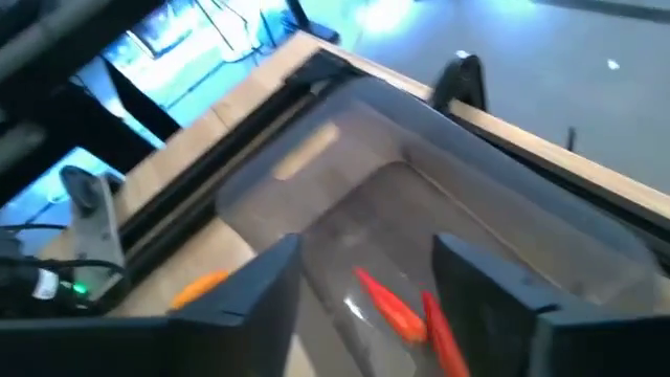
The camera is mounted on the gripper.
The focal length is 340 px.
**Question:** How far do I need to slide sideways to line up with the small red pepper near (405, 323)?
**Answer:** 29 mm to the right, roughly.

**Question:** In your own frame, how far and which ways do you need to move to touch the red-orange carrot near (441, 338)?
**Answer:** 47 mm to the right, 94 mm down and 57 mm forward from the fingertips.

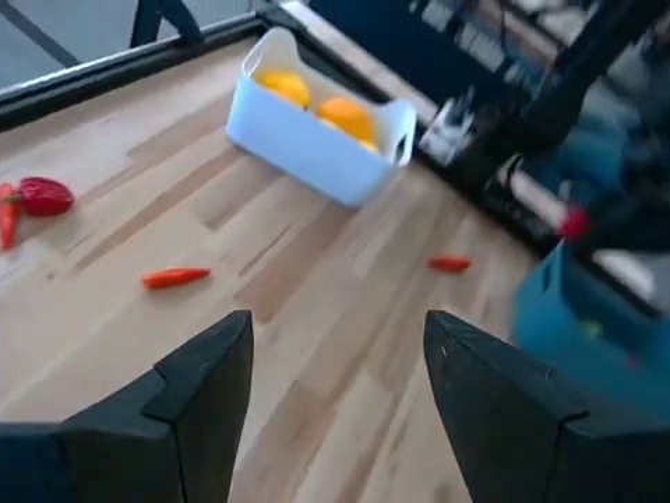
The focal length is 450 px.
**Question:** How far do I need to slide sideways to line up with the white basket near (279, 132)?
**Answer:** 35 mm to the left, roughly.

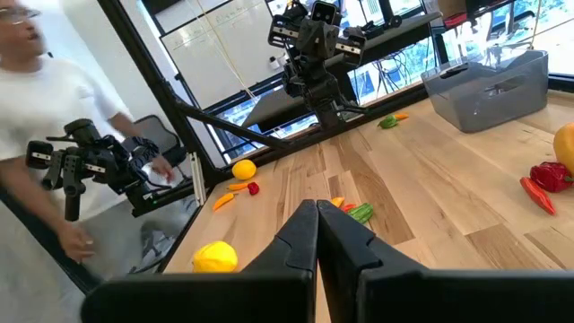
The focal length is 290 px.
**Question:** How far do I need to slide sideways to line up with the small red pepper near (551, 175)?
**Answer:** 257 mm to the right, roughly.

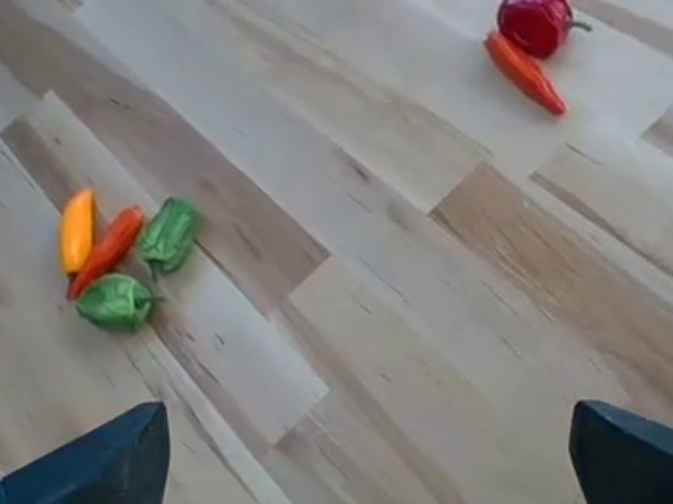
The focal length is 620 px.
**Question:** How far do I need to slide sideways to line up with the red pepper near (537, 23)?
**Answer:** 91 mm to the right, roughly.

